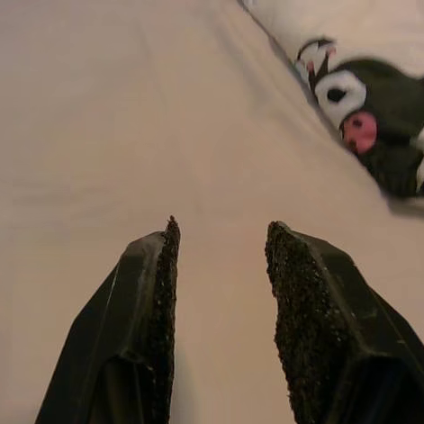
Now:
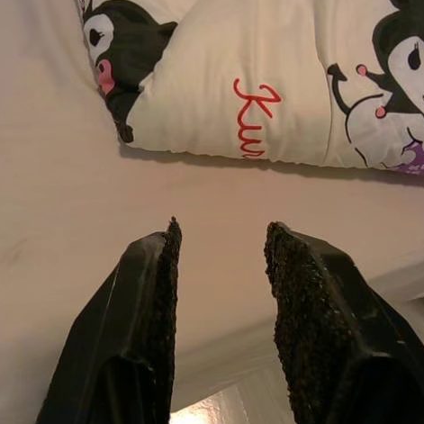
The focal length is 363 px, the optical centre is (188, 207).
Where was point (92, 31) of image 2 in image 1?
[331, 89]
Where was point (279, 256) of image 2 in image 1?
on the gripper
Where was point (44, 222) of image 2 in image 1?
hidden
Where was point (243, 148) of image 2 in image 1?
out of view
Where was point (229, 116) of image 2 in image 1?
out of view
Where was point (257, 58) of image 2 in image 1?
out of view
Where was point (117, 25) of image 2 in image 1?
[366, 80]
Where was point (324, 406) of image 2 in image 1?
on the gripper
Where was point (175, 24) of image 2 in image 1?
out of view
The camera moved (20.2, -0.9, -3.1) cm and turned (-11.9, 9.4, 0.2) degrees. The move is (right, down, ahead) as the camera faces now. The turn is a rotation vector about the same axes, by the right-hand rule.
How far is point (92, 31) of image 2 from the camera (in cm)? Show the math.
Match in image 1: (331, 89)
Lens distortion: small
Corrected for the turn = (331, 89) rotated by (11.9, -9.4, -0.2) degrees = (275, 7)
Shift in x = 275 - 92 = 183 px
Pixels from centre = 275 - 188 = 87 px
Depth = (focal length * move right - pixels from centre * move ahead) / shift = (363 * 20.2 - 87 * (-3.1)) / 183 = (7332.6 - (-269.7)) / 183 = 7602.3 / 183 = 41.5 cm
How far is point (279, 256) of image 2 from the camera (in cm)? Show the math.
Match in image 1: it moves with the camera, so can't triangulate
Depth by eye ≈ 10.0 cm
